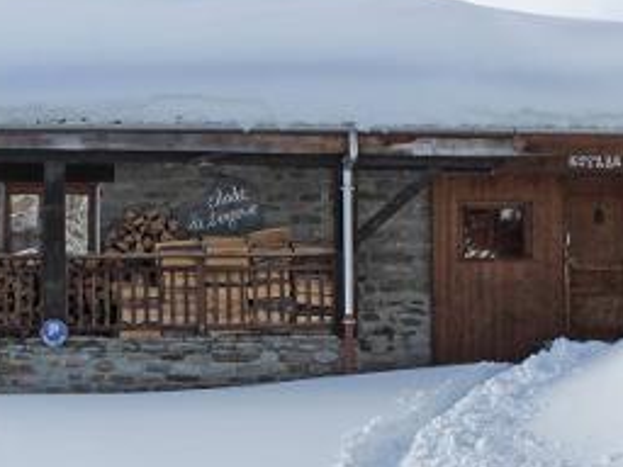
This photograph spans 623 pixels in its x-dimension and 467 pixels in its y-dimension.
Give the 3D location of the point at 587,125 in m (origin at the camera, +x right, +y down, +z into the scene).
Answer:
(2.72, -1.07, 13.13)

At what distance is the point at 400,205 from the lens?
42.2ft

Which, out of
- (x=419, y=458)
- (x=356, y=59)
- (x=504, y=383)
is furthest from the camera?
(x=356, y=59)

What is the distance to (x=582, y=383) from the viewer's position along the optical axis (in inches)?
409

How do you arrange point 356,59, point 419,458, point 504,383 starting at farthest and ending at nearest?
point 356,59 > point 504,383 > point 419,458

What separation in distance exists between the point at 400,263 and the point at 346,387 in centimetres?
259

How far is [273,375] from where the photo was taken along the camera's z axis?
12662 mm

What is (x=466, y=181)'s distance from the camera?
1446 cm

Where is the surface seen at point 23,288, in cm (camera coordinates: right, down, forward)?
(-295, 56, 1279)

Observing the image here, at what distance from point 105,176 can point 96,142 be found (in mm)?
2013

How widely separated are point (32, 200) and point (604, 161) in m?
6.29

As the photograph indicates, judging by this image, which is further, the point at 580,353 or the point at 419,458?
the point at 580,353

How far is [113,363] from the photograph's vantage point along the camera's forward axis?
1231cm

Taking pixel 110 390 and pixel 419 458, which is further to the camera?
pixel 110 390

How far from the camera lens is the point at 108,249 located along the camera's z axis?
13.9 metres

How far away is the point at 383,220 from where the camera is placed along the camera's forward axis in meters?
12.9

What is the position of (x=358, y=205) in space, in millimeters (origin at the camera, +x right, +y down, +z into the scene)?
(509, -302, 14122)

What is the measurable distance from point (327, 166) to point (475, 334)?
8.72 ft

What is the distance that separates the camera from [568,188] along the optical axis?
14995 mm

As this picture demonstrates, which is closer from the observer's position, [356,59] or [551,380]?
[551,380]

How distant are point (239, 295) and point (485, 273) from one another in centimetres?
288

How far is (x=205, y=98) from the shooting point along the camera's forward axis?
12312 millimetres

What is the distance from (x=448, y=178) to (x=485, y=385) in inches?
147
